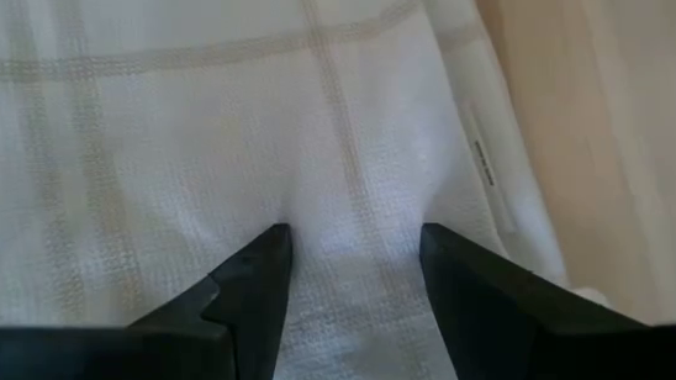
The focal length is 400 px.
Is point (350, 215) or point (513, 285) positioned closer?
point (513, 285)

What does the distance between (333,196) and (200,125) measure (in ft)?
0.131

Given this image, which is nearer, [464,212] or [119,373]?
[119,373]

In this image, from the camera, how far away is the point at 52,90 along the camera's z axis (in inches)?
3.80

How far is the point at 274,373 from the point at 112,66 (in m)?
0.089

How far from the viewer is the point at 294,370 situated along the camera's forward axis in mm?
98

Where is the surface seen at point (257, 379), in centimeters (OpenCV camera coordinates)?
(-1.5, 3.5, 7.3)

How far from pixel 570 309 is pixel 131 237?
92mm

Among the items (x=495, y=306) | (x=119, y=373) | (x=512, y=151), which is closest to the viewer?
(x=119, y=373)

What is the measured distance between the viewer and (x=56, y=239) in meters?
0.092

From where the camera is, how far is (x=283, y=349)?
0.098 metres

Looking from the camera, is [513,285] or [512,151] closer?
[513,285]

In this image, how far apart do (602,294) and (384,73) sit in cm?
9.0

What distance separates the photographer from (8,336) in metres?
0.033

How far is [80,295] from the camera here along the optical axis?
9.1 centimetres

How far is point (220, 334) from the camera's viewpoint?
5.3 cm

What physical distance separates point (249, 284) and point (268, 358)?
0.071 feet

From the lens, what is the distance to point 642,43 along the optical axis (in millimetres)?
139

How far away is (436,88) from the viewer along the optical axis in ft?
0.382

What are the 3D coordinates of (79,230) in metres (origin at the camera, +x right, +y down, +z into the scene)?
(-0.063, 0.010, 0.093)

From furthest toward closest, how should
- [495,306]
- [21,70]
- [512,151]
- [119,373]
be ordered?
[512,151] → [21,70] → [495,306] → [119,373]

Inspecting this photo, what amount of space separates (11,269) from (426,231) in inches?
3.94

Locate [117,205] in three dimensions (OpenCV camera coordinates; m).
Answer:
(-0.055, 0.004, 0.096)
